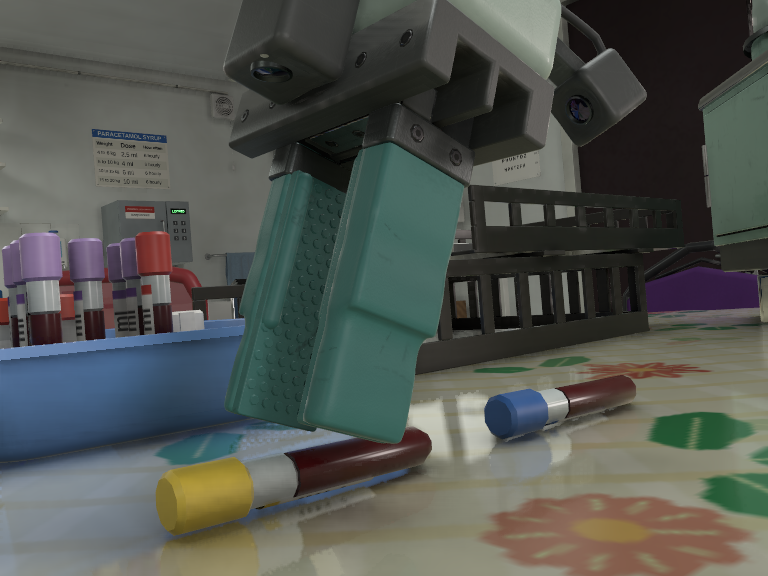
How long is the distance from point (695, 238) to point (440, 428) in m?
2.792

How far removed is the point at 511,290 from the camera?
347.3cm

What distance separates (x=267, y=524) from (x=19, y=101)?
4.407 m

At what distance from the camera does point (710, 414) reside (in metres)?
0.268

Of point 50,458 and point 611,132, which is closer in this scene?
point 50,458

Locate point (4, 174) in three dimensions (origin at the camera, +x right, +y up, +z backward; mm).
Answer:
(-2059, 616, -3885)

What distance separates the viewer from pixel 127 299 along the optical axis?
1.137ft

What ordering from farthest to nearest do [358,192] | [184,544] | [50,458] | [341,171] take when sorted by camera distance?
[50,458], [341,171], [358,192], [184,544]

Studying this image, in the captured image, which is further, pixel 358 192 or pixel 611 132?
pixel 611 132

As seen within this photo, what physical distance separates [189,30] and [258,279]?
13.361 ft

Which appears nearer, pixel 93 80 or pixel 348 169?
pixel 348 169

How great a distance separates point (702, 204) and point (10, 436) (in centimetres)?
287.3

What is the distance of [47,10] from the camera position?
350.7 cm

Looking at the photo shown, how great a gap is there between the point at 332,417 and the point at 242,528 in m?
0.036

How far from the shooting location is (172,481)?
0.548 feet

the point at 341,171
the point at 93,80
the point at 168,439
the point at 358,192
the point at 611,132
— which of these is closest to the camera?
the point at 358,192

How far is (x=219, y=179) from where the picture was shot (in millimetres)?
4727

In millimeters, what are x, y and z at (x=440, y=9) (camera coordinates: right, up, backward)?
(14, 67, -172)

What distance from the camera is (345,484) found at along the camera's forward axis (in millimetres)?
198

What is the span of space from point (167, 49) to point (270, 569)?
4431mm

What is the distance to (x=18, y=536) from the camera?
18.3cm

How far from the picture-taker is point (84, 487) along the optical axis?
0.231 m

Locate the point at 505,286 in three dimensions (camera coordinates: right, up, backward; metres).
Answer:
(0.571, 0.007, -3.366)
